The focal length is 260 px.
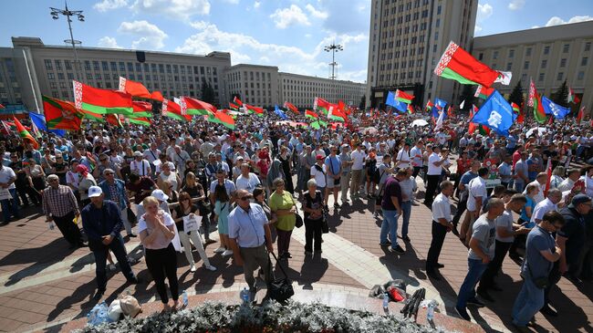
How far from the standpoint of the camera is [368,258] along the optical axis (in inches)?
225

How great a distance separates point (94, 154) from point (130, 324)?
1110 cm

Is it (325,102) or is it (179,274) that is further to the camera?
(325,102)

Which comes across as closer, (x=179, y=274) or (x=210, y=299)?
(x=210, y=299)

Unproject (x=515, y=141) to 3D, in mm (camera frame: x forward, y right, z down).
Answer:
(13141, 10894, -1223)

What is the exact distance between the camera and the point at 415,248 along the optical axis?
6.15 metres

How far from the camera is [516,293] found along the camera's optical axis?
15.1 feet

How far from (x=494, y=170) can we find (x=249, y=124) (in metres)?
24.9

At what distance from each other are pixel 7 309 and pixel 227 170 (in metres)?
4.97

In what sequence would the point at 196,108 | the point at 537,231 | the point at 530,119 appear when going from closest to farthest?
the point at 537,231 → the point at 196,108 → the point at 530,119

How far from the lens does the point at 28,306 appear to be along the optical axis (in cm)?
443

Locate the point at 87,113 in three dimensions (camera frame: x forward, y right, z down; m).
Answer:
(11.99, -9.49, -2.40)

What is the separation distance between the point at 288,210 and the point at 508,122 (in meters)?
7.20

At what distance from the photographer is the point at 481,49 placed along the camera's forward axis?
67750mm

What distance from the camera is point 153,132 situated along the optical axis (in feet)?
65.1

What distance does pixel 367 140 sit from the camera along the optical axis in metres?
12.0

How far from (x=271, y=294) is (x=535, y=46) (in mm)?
83507

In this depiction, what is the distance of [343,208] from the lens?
28.7 ft

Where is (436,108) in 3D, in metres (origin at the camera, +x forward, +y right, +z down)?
(21.23, 11.24, -4.68)

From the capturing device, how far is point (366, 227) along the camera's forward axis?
286 inches

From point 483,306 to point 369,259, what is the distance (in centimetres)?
203

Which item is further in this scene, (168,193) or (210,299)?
(168,193)

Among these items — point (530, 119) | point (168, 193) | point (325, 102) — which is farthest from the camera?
point (530, 119)
